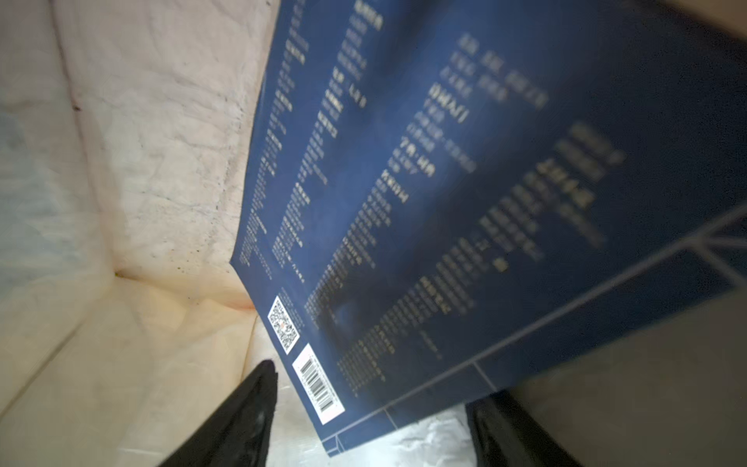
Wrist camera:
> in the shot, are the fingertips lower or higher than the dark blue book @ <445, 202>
Lower.
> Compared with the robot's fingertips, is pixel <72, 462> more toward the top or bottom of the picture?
Bottom.
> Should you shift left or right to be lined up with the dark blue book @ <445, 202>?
Right.
